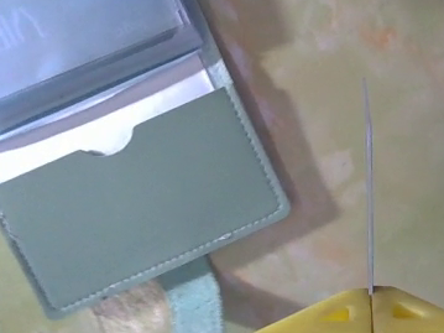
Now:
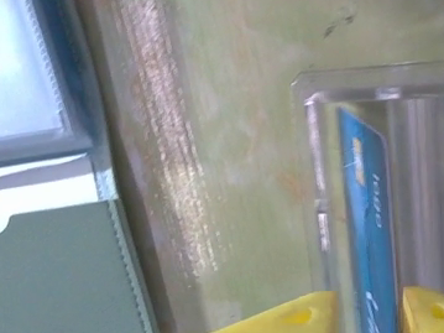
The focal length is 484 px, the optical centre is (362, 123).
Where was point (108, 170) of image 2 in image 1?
[218, 62]
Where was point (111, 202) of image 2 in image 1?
[228, 87]
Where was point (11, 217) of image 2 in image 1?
[134, 128]
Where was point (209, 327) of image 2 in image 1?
[326, 181]
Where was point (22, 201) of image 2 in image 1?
[142, 112]
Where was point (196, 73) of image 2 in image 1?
out of view
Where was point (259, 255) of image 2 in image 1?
[356, 103]
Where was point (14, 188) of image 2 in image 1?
[131, 102]
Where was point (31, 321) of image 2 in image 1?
[165, 226]
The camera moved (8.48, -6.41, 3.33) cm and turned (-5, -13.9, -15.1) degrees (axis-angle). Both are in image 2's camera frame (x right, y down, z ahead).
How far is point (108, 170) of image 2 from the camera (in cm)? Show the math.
Match in image 1: (218, 62)
Lens distortion: small
With the camera's turn undone = (218, 62) rotated by (5, 13.9, 15.1) degrees = (362, 2)
Disparity in x = 362 - 108 = 254 px
Pixels from centre = 362 - 362 = 0 px
Depth = (focal length * move right - pixels from centre * move ahead) / disparity = (484 * 8.48 - 0 * 3.33) / 254 = (4104.32 - 0) / 254 = 4104.32 / 254 = 16.2 cm
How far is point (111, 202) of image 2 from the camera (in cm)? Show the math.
Match in image 1: (228, 87)
Lens distortion: small
With the camera's turn undone = (228, 87) rotated by (5, 13.9, 15.1) degrees = (366, 28)
Disparity in x = 366 - 111 = 255 px
Pixels from centre = 366 - 362 = 4 px
Depth = (focal length * move right - pixels from centre * move ahead) / disparity = (484 * 8.48 - 4 * 3.33) / 255 = (4104.32 - 13.32) / 255 = 4091 / 255 = 16.0 cm
